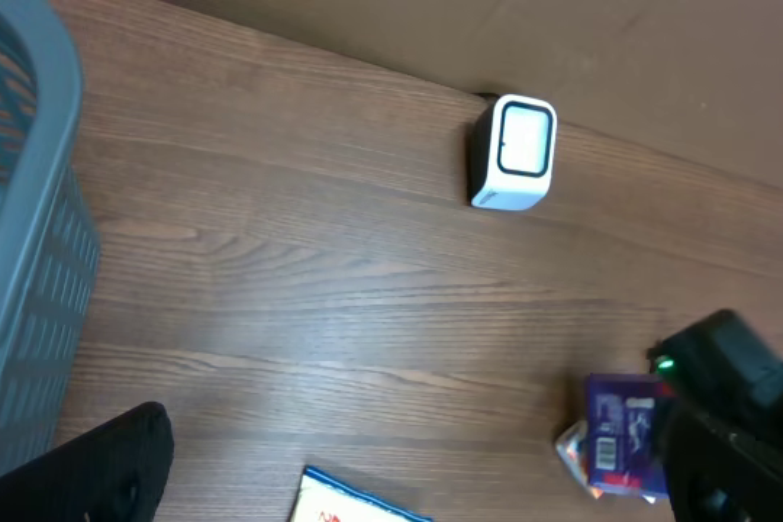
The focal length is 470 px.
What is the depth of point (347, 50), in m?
0.579
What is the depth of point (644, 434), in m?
0.470
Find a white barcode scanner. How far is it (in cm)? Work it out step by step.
Position in the image: (512, 144)
Opposite edges: (505, 209), (517, 95)
Apparent size = √((517 - 505)² + (209 - 95)²) = 115 px
Real size ≈ 13.6 cm
Depth = focal length × real size / apparent size = 470 × 13.6 / 115 = 55.6 cm
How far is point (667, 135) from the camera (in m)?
0.717
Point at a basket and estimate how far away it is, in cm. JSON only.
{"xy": [19, 226], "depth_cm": 20.1}
